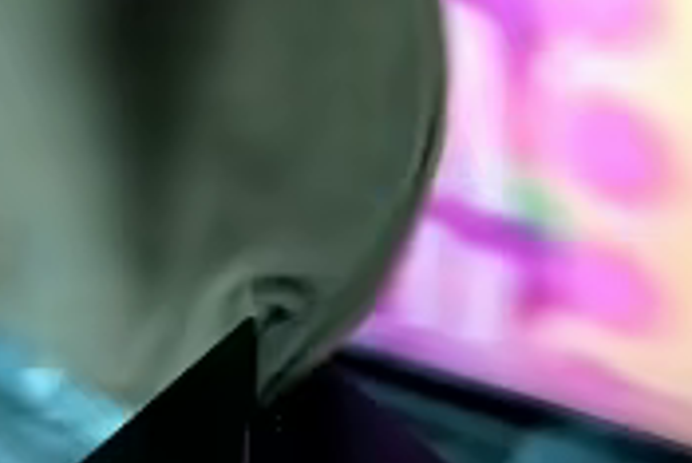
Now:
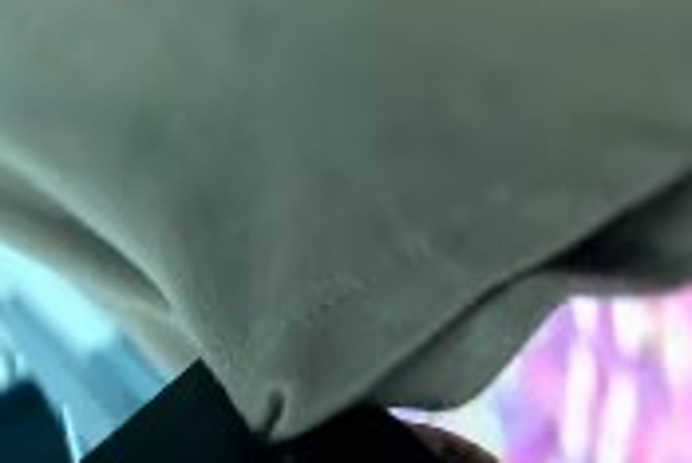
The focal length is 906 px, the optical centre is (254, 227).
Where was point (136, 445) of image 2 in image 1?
on the gripper
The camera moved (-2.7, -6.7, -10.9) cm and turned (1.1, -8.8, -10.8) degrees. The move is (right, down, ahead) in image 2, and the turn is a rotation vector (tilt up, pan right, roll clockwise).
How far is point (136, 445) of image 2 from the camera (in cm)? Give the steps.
In image 1: it moves with the camera, so can't triangulate
Depth by eye ~ 13.7 cm
